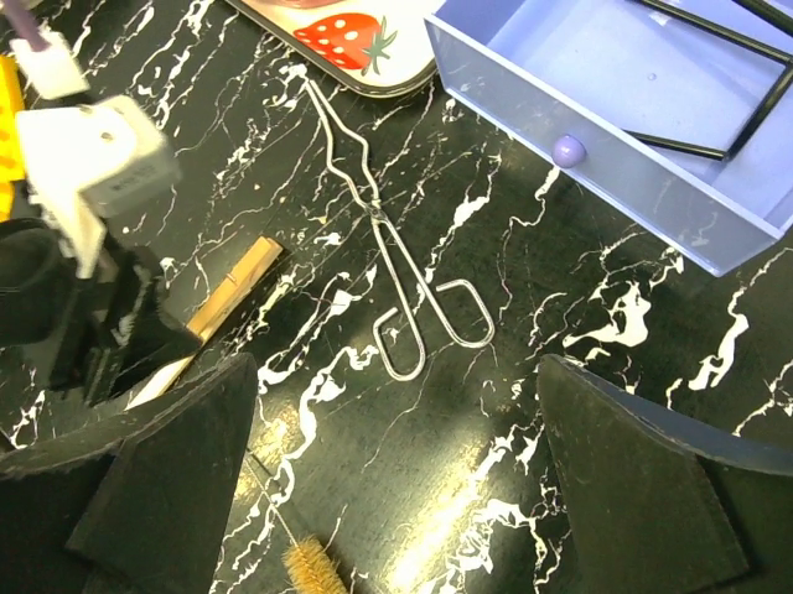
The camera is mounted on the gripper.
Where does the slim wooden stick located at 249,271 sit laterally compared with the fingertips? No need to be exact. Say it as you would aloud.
Left eleven centimetres
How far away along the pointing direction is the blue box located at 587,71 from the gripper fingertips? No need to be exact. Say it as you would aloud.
Twenty-five centimetres
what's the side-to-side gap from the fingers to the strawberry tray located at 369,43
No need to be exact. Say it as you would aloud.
Left two centimetres
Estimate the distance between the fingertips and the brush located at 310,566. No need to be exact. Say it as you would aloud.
Twenty-two centimetres
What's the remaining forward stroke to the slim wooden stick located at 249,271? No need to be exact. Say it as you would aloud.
Sixteen centimetres
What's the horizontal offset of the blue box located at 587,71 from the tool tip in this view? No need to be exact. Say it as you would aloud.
Right thirteen centimetres
